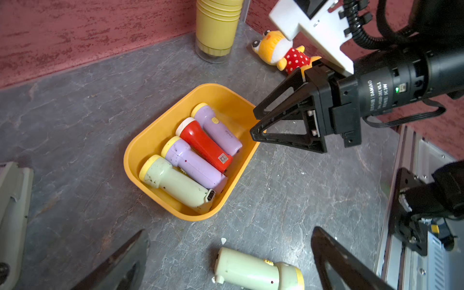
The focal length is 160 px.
Work out how far the gripper fingertips are from the orange tray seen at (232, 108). Use centimetres. Answer: 30.2cm.
